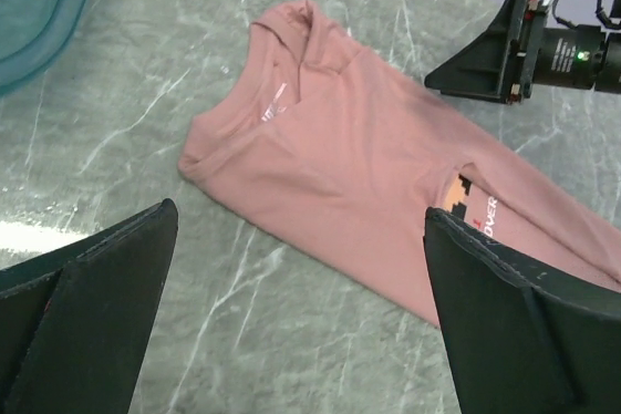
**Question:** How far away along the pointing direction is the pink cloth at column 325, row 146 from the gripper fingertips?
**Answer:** 207 mm

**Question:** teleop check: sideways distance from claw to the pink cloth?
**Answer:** right: 13 mm

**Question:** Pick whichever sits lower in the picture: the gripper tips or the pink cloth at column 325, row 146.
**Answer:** the gripper tips

